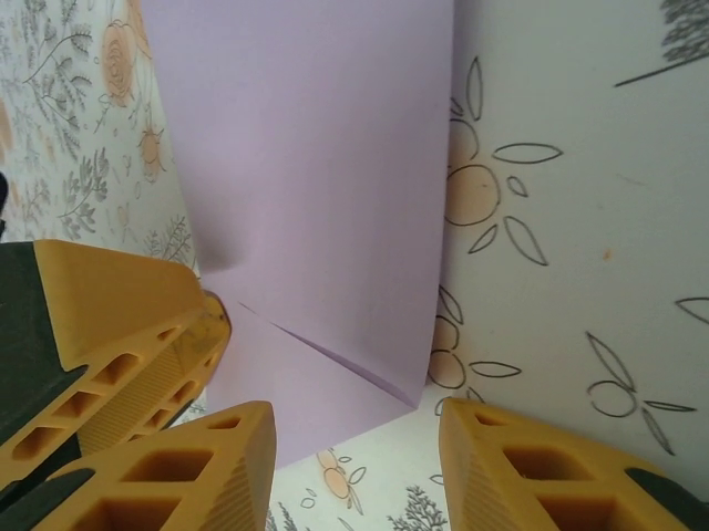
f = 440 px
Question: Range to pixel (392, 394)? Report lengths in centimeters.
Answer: 10.5 cm.

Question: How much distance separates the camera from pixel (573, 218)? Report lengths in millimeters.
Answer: 69 mm.

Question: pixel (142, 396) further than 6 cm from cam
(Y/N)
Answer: Y.

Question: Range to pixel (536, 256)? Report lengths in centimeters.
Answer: 7.4 cm.

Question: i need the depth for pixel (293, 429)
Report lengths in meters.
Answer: 0.137 m.

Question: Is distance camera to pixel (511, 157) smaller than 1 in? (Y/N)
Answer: N.

